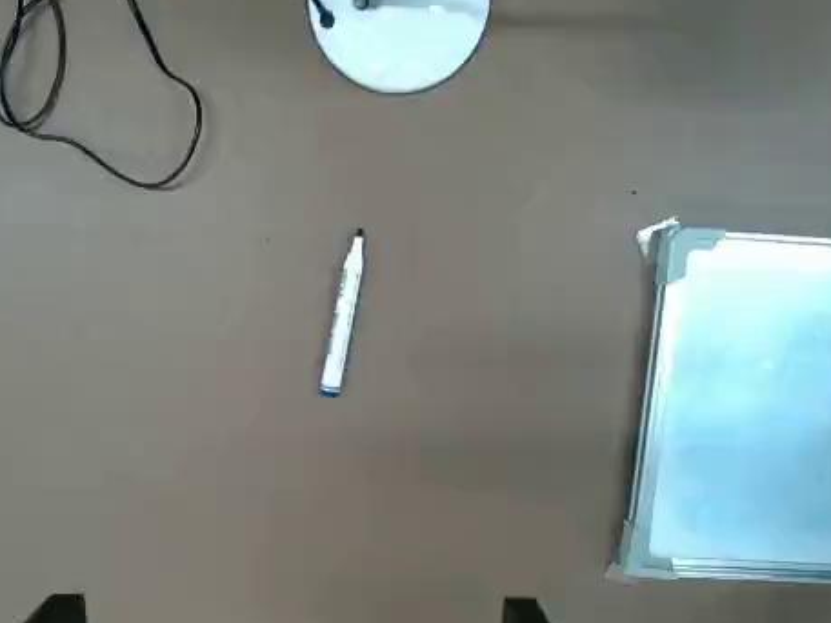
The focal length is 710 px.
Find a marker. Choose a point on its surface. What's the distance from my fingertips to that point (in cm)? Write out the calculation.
Where the fingertips would meet: at (298, 607), depth ≈ 15.6 cm
Marker: at (340, 316), depth ≈ 57.0 cm
Forward = object depth - fingertip depth = 57.0 - 15.6 = 41.4 cm
Right of the fingertips ≈ 1.2 cm
Down from the fingertips ≈ -10.0 cm
Distance = sqrt(forward^2 + right^2 + down^2) = sqrt(41.4^2 + 1.2^2 + (-10.0)^2) = 42.6 cm
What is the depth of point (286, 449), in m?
0.592
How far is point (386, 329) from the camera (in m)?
0.580
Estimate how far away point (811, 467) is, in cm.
59.8
